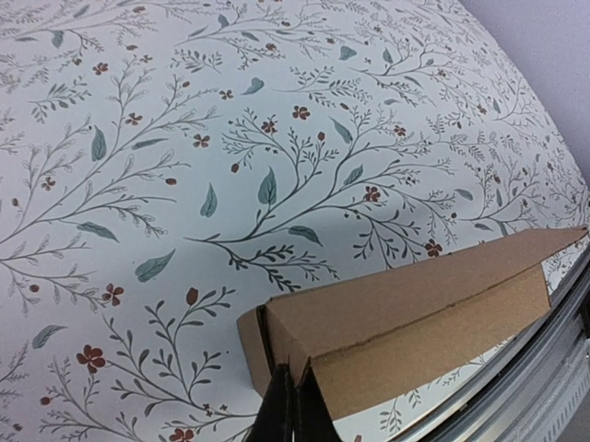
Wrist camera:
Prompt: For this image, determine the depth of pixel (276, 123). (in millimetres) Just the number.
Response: 261

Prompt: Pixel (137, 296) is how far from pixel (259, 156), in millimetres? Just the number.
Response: 139

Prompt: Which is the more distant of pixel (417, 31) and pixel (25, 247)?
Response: pixel (417, 31)

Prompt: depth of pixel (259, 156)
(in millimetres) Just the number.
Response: 245

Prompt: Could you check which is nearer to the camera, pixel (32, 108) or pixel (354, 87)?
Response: pixel (32, 108)

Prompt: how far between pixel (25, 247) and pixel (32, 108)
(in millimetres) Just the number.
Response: 133

